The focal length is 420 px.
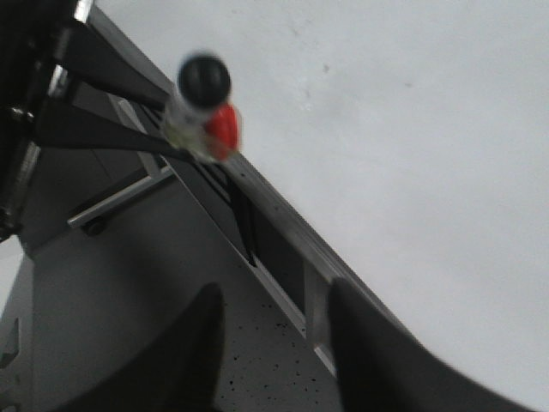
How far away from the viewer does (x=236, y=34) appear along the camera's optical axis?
338 millimetres

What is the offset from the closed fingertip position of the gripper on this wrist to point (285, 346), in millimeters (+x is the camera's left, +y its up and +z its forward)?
(-18, -340, 934)

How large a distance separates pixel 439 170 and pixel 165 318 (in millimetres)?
1076

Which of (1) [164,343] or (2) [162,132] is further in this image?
(2) [162,132]

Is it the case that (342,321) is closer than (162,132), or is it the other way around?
(342,321)

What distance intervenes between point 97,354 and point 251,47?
1.116m

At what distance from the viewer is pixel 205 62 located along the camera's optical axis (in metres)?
0.134

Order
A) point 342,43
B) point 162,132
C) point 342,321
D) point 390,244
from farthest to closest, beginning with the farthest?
point 342,43 > point 390,244 > point 162,132 > point 342,321

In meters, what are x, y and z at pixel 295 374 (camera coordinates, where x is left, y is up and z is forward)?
(-0.043, -0.427, 1.016)

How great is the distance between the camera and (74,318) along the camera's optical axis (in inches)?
49.00

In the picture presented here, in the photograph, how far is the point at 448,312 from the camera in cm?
23.4

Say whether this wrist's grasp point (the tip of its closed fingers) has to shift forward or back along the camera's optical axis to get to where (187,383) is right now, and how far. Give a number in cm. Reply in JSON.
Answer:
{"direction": "back", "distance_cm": 4.3}

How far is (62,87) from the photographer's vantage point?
0.661 feet

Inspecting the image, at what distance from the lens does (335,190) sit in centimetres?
27.8

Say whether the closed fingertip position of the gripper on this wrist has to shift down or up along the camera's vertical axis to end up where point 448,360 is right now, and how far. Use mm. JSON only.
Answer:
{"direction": "down", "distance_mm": 57}

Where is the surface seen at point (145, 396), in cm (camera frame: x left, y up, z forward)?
(2.0, -3.0, 6.3)

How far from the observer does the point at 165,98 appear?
0.205 meters

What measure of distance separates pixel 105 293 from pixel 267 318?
0.508 meters

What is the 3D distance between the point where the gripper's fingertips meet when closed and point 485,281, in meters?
0.149

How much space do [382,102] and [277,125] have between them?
0.268 feet

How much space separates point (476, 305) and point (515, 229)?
0.147 feet

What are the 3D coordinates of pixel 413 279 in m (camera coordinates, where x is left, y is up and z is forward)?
(-0.079, -0.048, 0.246)

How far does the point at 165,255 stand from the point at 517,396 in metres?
1.145

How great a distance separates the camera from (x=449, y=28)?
0.238 meters

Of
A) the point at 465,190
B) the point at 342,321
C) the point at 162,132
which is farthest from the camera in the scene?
the point at 465,190

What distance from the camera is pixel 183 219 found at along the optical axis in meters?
1.301

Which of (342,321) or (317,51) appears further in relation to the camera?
(317,51)
